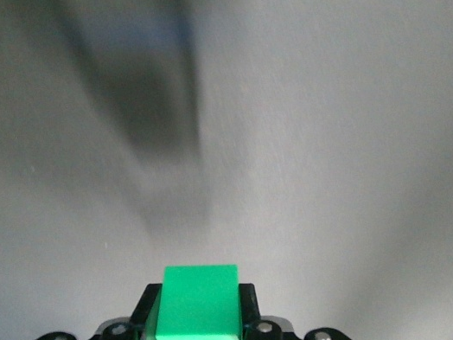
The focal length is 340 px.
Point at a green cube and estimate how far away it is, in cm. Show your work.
Position in the image: (199, 316)
Endpoints: (158, 318), (240, 316)
Size in pixels = sqrt((240 - 158)^2 + (318 - 316)^2) = 82 px
Real size ≈ 3.3 cm
Depth = focal length * real size / size in pixels = 340 * 3.3 / 82 = 13.7 cm
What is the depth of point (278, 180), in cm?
21.0
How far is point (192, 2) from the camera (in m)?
0.133
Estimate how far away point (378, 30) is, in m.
0.146
